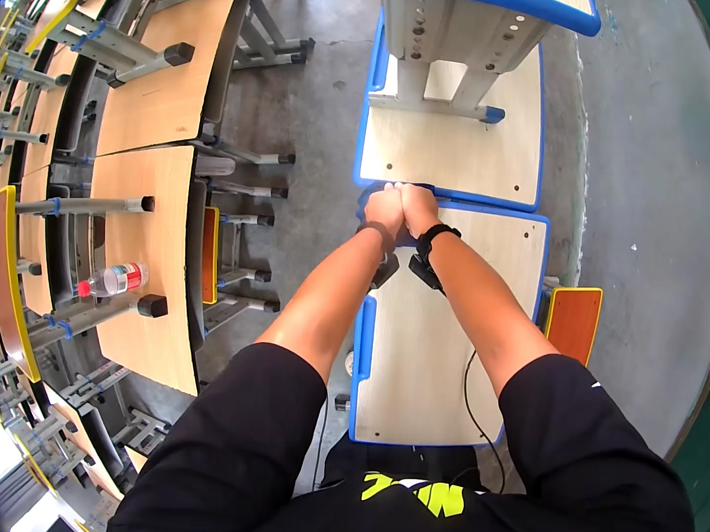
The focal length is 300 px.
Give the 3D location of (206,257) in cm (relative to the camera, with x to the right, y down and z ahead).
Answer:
(-51.3, -2.7, 94.6)

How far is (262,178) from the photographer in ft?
4.32

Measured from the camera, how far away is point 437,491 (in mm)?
224

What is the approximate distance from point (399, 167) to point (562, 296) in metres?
0.76

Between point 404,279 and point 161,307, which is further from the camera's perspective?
point 161,307

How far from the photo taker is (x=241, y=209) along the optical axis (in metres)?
1.38

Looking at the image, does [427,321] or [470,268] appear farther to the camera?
[427,321]

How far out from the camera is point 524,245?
0.56 m

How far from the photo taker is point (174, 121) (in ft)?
1.96

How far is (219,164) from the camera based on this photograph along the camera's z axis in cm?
87.9

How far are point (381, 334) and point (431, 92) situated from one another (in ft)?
1.69

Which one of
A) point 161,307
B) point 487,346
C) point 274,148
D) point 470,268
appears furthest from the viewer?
point 274,148

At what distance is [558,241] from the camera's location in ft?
3.98

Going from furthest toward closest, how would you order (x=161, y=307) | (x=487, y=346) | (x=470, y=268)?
(x=161, y=307), (x=470, y=268), (x=487, y=346)

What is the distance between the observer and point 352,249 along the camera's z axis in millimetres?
391

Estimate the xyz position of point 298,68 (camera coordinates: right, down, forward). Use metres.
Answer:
(-0.299, -0.956, 1.218)

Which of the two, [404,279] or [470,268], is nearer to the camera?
[470,268]

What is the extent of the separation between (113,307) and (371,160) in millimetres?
754

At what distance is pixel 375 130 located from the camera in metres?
0.55

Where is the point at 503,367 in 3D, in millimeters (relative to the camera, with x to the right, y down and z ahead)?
(143, 101, 257)

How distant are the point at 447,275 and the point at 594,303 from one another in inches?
35.36

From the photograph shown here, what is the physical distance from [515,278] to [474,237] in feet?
0.42

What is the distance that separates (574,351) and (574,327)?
101 mm
